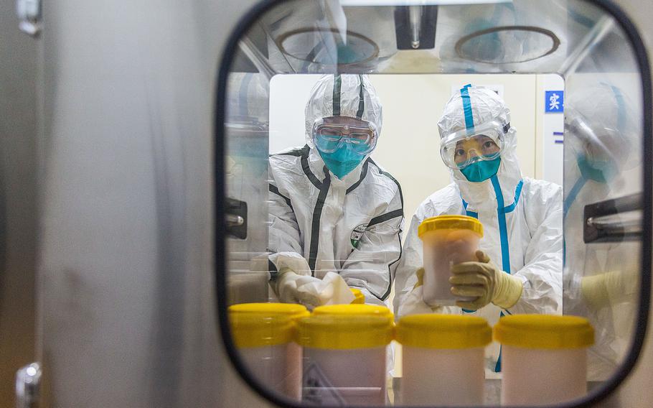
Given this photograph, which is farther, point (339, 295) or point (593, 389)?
point (339, 295)

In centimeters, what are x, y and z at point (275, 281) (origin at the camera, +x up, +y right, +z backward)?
(-16, -10, -97)

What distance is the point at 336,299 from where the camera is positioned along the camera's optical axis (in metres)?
0.90

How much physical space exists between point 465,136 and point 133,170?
1.05m

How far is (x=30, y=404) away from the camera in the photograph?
0.69 m

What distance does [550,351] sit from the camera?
0.66m

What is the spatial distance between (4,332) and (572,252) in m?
0.94

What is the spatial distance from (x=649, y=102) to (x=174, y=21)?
0.64 metres

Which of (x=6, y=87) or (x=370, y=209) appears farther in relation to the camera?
(x=370, y=209)

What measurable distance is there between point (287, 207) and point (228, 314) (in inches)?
24.7

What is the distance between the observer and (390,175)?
1479 millimetres

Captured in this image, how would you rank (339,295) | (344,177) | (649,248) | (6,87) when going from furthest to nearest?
(344,177) > (339,295) > (6,87) > (649,248)

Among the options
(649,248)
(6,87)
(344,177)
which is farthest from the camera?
(344,177)

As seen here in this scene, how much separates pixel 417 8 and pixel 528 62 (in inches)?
11.5

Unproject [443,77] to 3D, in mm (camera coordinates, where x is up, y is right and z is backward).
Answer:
(363, 334, -1380)

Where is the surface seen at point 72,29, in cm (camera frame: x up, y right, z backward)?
(25, -36, -69)

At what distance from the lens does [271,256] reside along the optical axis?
101 cm

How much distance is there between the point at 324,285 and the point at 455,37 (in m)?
0.51

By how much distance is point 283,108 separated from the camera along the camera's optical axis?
1.06 metres

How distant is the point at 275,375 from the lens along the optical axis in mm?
734

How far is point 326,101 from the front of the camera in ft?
4.46

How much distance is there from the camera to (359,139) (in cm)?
139

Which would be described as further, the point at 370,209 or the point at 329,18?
the point at 370,209
